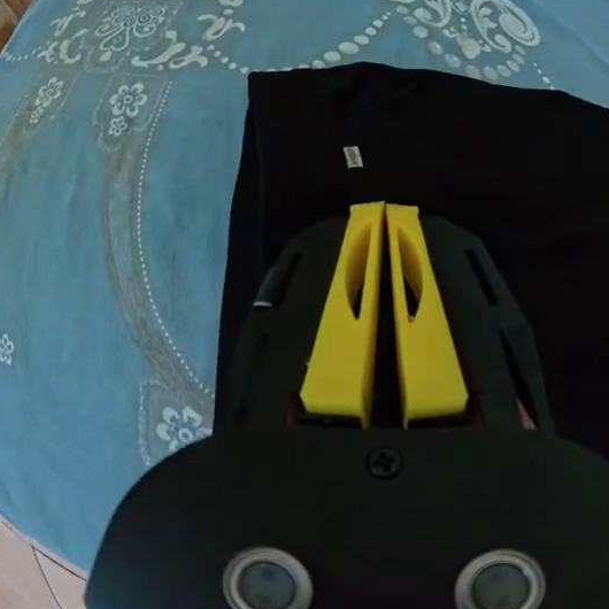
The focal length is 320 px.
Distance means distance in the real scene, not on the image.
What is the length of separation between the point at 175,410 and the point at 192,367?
3.4 cm

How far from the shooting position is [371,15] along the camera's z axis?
0.25 m

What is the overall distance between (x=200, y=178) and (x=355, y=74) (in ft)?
0.53

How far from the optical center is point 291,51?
0.25 meters

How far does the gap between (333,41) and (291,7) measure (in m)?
0.07

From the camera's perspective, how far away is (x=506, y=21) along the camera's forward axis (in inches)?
9.86

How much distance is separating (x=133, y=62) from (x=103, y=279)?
214 mm

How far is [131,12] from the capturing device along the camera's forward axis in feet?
0.83

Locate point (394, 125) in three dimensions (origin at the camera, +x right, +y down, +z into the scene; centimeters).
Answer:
(6.9, -14.2, 22.5)

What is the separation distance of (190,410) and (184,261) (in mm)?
103

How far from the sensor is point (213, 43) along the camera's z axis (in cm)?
24.8

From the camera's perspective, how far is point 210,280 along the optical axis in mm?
229

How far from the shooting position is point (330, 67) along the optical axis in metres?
0.24

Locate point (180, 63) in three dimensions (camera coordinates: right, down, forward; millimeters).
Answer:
(-133, -214, 245)

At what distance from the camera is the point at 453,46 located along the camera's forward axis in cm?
24.8

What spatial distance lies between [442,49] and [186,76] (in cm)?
26.9

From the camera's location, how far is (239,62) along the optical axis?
0.24 meters

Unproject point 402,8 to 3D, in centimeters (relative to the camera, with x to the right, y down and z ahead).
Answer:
(9.6, -33.3, 25.1)
